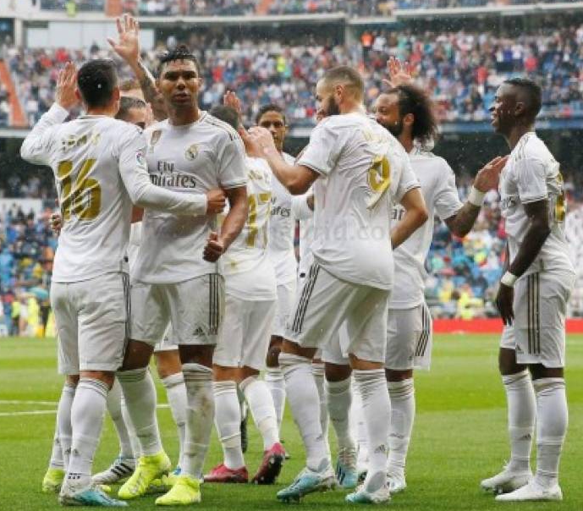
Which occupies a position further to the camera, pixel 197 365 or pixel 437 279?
pixel 437 279

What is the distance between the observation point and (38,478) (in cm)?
1747

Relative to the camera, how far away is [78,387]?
14.6 m

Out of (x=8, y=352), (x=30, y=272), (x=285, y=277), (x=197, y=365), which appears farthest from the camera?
(x=30, y=272)

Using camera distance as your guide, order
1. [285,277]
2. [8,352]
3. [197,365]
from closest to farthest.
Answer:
1. [197,365]
2. [285,277]
3. [8,352]

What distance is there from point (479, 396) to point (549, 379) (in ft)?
57.6

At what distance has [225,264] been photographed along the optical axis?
1806cm

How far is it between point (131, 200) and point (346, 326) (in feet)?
5.06

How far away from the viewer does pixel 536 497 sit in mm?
15002

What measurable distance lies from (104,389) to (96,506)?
630mm

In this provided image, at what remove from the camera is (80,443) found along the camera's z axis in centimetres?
1432

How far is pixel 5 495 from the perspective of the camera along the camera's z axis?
615 inches

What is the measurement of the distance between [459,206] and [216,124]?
8.34 feet

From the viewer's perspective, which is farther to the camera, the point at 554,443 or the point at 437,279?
the point at 437,279

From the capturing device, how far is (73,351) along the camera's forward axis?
15.4 m

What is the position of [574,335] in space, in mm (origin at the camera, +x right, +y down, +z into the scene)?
(6817, 1929, 67621)

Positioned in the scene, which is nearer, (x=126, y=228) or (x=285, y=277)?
(x=126, y=228)

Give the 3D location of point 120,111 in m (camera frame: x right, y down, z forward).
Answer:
(-1.08, -0.91, 17.70)

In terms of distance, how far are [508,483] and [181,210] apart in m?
2.69

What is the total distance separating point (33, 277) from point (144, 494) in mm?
61902

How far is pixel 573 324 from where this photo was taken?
234 feet

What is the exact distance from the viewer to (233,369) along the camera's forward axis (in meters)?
17.5

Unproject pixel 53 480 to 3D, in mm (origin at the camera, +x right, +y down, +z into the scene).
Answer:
(-1363, 1288, 16079)
